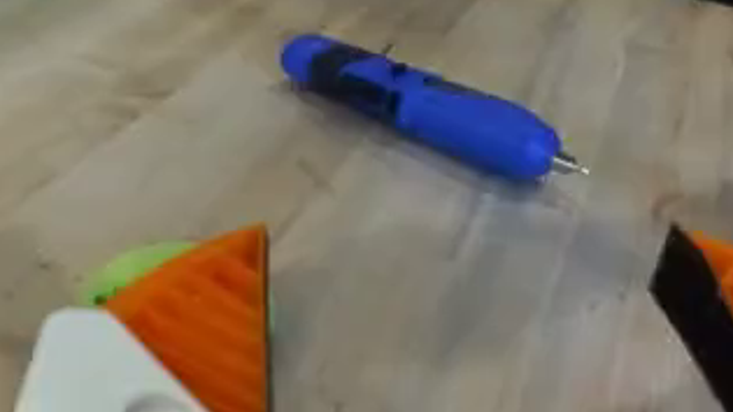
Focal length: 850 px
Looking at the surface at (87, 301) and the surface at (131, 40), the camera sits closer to the surface at (87, 301).
